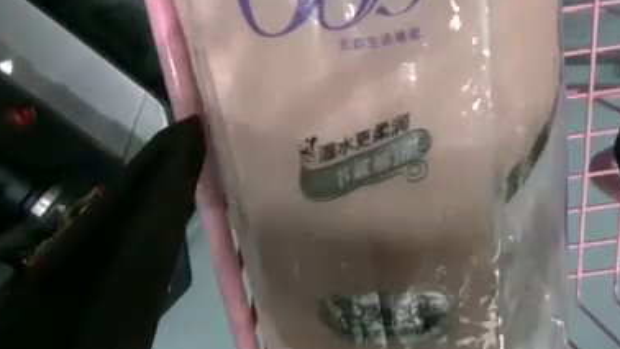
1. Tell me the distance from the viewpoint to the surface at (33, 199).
729 mm
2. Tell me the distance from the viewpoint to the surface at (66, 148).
661 mm
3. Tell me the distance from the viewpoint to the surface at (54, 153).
666 mm
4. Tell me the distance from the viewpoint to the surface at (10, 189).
722 mm
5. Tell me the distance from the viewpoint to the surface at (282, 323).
129 mm
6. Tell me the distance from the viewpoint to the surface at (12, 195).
725 mm
